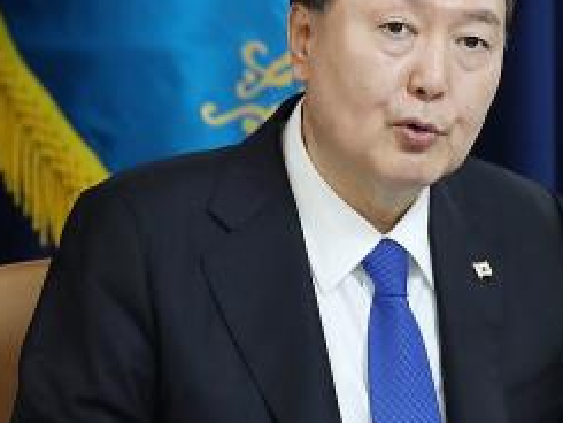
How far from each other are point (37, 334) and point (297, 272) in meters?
0.32

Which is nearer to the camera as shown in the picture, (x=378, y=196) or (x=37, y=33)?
(x=378, y=196)

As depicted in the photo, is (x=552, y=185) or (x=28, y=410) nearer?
(x=28, y=410)

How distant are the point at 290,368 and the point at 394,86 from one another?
1.32 ft

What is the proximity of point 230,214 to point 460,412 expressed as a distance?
1.25ft

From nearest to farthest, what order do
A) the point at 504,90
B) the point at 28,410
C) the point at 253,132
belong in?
the point at 28,410 < the point at 253,132 < the point at 504,90

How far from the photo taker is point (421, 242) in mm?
5743

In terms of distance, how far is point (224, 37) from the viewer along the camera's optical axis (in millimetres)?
6991

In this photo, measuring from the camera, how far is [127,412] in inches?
211

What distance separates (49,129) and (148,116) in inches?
5.8

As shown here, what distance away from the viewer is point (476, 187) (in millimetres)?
6039

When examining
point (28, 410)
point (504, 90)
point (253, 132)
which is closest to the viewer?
point (28, 410)

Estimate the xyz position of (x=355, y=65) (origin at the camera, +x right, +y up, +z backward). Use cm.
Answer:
(9, 17, -564)

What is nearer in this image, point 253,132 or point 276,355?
point 276,355

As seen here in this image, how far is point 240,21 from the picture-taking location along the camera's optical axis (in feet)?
23.0

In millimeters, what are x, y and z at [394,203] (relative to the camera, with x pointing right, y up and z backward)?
(132, 9, -5707)

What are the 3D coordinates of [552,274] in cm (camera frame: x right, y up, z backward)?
(33, -8, -599)

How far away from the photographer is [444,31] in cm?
566

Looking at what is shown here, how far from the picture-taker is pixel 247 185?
573 centimetres

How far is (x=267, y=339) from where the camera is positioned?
17.9 ft

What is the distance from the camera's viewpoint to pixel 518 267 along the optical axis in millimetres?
5899

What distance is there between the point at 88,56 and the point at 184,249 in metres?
1.43

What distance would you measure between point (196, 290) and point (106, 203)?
20 centimetres
